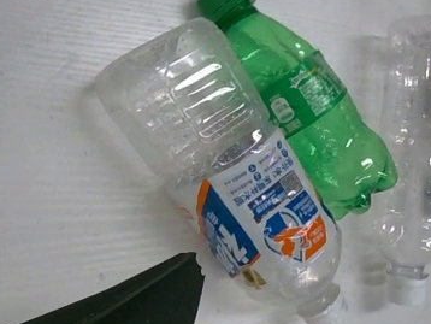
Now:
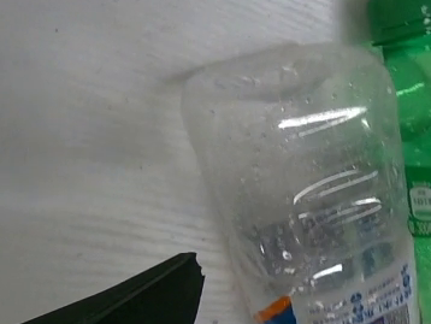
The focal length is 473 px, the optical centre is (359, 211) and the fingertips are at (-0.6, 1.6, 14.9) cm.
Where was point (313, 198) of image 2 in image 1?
[195, 106]
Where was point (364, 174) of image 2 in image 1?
[222, 85]
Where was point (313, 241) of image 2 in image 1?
[207, 135]
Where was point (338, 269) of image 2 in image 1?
[232, 150]
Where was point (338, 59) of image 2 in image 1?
[183, 27]
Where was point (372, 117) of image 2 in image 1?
[212, 47]
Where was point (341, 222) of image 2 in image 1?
[221, 119]
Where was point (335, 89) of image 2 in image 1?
[183, 37]
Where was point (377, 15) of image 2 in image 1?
[203, 6]
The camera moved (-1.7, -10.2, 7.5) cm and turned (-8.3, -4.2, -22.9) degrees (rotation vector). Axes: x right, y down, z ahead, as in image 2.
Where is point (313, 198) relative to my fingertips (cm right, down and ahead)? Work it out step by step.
In image 1: (195, 106)
Lens distortion: small
With the camera's turn undone = (195, 106) rotated by (8.3, 4.2, 22.9) degrees = (293, -16)
Parallax in y = -16 - 198 = -214 px
Pixels from centre = -16 - 211 = -227 px
Depth = (focal length × move down - pixels from centre × move ahead) / parallax = (473 × (-10.2) - (-227) × 7.5) / (-214) = (-4824.6 - (-1702.5)) / (-214) = -3122.1 / (-214) = 14.6 cm
Right of the camera = (x - centre x) × depth / focal length = (313 - 359) × 14.6 / 473 = -1.4 cm
Down from the camera = (y - centre y) × depth / focal length = (198 - 211) × 14.6 / 473 = -0.4 cm
From the fingertips = (right, down, depth) - fingertips = (-1.4, -0.4, 14.6) - (-0.6, 1.6, 14.9) = (-0.8, -2.0, -0.3) cm
Would closing now pinch that exact spot? maybe
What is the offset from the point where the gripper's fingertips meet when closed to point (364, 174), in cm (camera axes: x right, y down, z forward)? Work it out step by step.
In image 1: (222, 85)
Lens distortion: small
With the camera's turn undone = (222, 85) rotated by (8.3, 4.2, 22.9) degrees = (327, -27)
Parallax in y = -27 - 174 = -201 px
Pixels from centre = -27 - 211 = -238 px
Depth = (focal length × move down - pixels from centre × move ahead) / parallax = (473 × (-10.2) - (-238) × 7.5) / (-201) = (-4824.6 - (-1785)) / (-201) = -3039.6 / (-201) = 15.1 cm
Right of the camera = (x - centre x) × depth / focal length = (364 - 359) × 15.1 / 473 = 0.2 cm
Down from the camera = (y - centre y) × depth / focal length = (174 - 211) × 15.1 / 473 = -1.2 cm
From the fingertips = (right, down, depth) - fingertips = (0.2, -1.2, 15.1) - (-0.6, 1.6, 14.9) = (0.8, -2.8, 0.2) cm
Would closing now pinch that exact spot? no
